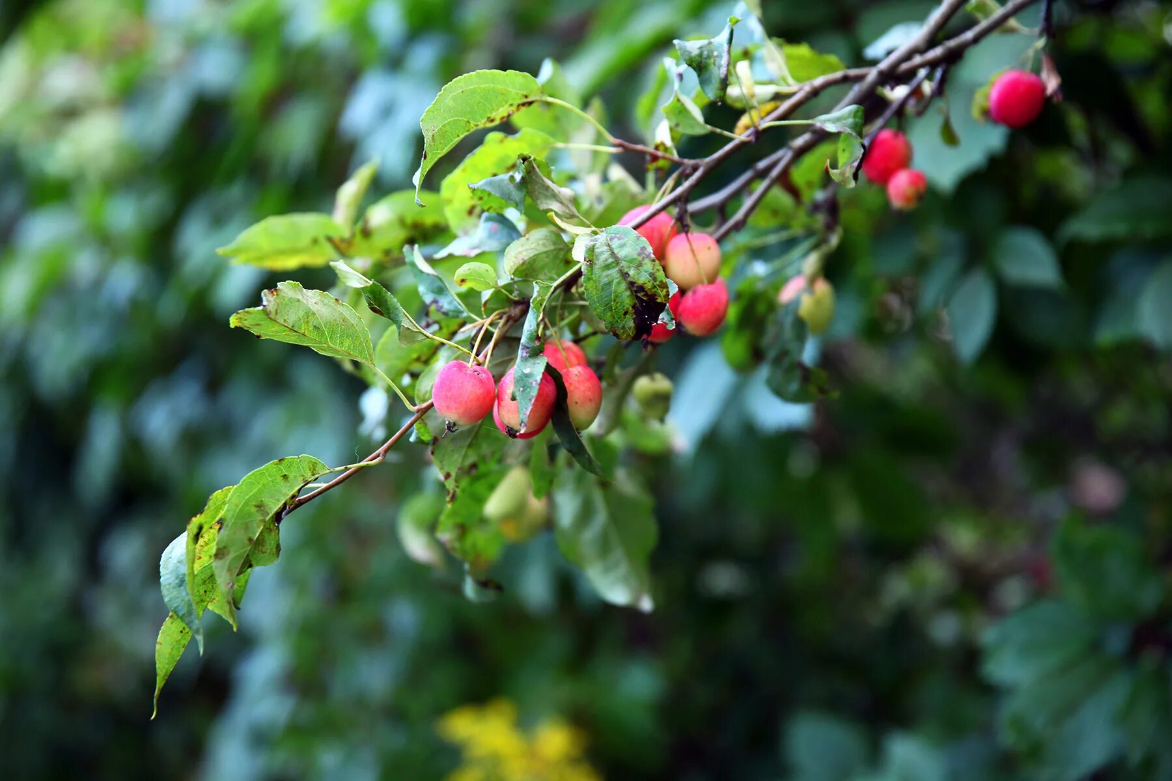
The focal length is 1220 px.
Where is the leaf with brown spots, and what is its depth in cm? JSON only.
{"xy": [258, 517], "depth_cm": 34.0}
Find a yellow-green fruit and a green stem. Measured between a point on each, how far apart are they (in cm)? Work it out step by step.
Yellow-green fruit: at (516, 506), depth ≈ 43.2 cm
Green stem: at (579, 114), depth ≈ 40.8 cm
Gap across the image ≈ 13.5 cm
Depth gap = 43.2 - 40.8 = 2.4 cm
Total distance = √(gap across the image² + depth gap²) = √(13.5² + 2.4²) = 13.7 cm
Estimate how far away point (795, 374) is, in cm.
41.9
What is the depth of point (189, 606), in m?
0.332
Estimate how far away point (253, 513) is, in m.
0.340
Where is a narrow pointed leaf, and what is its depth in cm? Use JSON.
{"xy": [308, 322], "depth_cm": 34.2}
